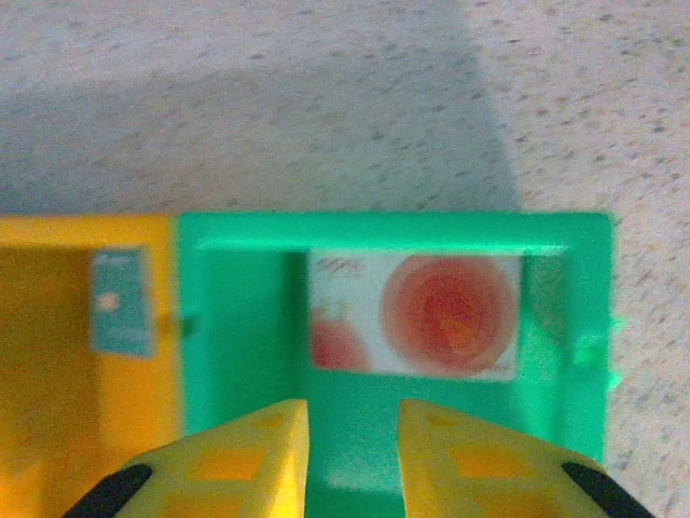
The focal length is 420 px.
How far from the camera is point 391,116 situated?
18.6 centimetres

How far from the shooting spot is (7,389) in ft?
0.61

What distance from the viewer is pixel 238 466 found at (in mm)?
71

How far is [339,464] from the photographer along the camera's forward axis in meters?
0.20

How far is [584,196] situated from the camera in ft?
0.55

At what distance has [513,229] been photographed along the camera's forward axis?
0.10 m

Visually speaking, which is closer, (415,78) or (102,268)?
(415,78)

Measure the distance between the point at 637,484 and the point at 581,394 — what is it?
0.11m

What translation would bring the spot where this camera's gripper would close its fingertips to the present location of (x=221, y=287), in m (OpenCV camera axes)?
(-0.041, -0.027, 0.042)

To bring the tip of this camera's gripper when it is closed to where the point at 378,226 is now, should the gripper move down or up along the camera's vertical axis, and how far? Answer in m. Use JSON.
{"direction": "up", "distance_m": 0.044}

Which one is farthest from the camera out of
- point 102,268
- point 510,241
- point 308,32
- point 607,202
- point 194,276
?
point 102,268

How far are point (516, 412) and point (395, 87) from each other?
0.15 m

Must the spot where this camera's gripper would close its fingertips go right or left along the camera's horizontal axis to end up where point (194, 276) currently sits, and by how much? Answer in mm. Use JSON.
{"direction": "left", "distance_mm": 47}

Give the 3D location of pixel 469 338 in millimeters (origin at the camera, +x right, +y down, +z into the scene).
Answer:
(50, 30, 171)

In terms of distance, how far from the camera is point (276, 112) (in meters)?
0.20

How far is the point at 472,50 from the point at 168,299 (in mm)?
154

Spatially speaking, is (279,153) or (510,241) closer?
(510,241)

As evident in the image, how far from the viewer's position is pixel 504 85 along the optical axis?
0.17 m

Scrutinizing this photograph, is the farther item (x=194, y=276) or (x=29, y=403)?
(x=29, y=403)

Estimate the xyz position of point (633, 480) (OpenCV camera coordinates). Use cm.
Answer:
(11.9, 9.0, 17.3)

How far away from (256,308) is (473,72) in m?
0.13

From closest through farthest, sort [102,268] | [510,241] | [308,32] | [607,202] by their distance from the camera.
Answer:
[510,241] → [607,202] → [308,32] → [102,268]

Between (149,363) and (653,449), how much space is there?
237 mm

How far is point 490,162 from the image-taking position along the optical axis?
0.18 m

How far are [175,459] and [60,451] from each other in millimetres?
200

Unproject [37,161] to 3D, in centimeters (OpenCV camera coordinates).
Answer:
(-17.7, -5.8, 23.9)

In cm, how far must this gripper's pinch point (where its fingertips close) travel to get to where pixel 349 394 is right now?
10.7
